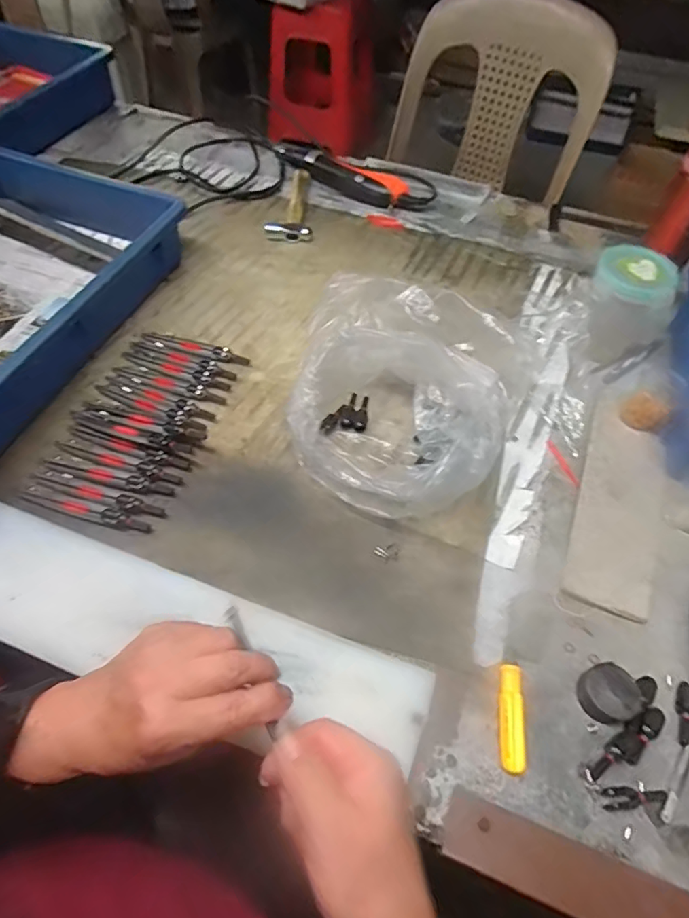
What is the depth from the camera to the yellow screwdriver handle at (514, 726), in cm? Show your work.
Edge pixels: (508, 663), (513, 776)
Physical span parallel to the image plane ≈ 8.1 cm
Apparent span = √((513 − 508)² + (776 − 663)²) = 113 px
Focal length ≈ 510 px
Depth = focal length × physical span / apparent span = 510 × 8.1 / 113 = 36.6 cm
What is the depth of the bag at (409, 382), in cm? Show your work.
Edge pixels: (450, 291), (362, 511)
Physical span parallel to the image plane ≈ 22.5 cm
Apparent span = √((450 − 362)² + (511 − 291)²) = 237 px
Depth = focal length × physical span / apparent span = 510 × 22.5 / 237 = 48.4 cm
